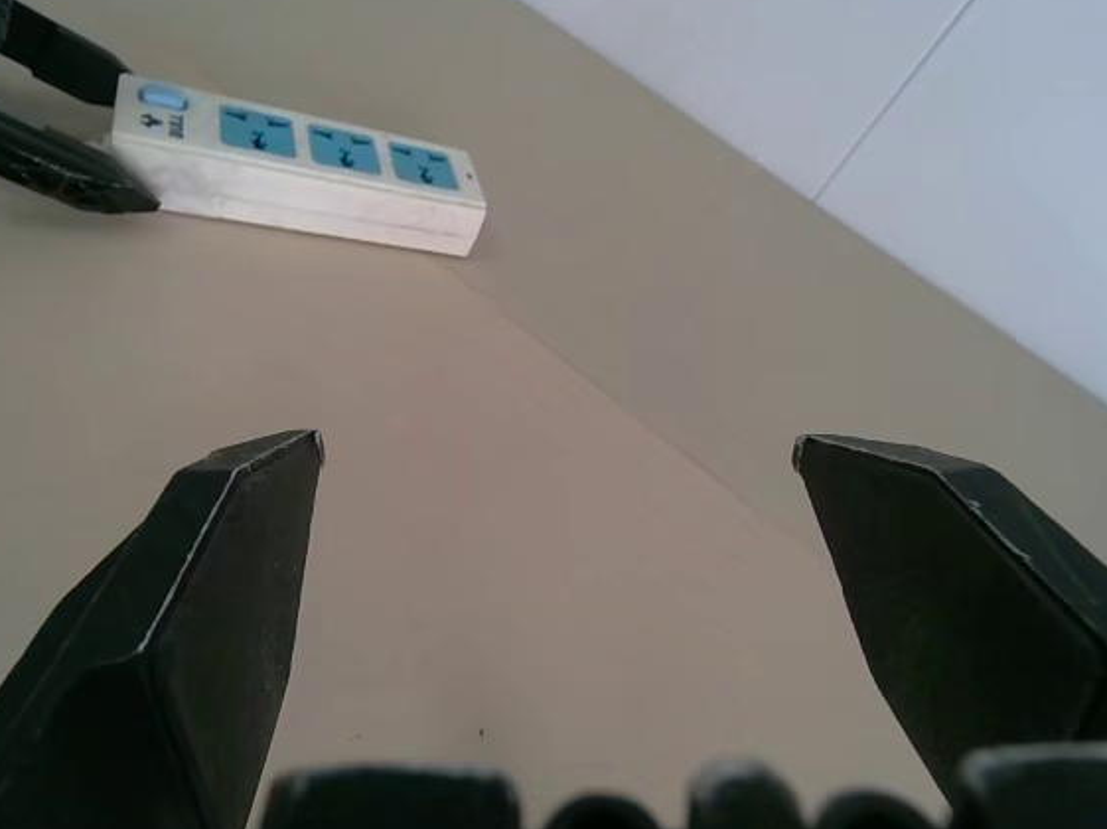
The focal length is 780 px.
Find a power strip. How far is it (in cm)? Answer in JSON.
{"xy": [227, 158], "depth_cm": 34.3}
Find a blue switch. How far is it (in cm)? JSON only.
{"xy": [158, 95], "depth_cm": 34.8}
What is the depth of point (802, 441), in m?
0.104
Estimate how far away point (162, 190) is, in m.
0.344
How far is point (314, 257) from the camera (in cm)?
37.5
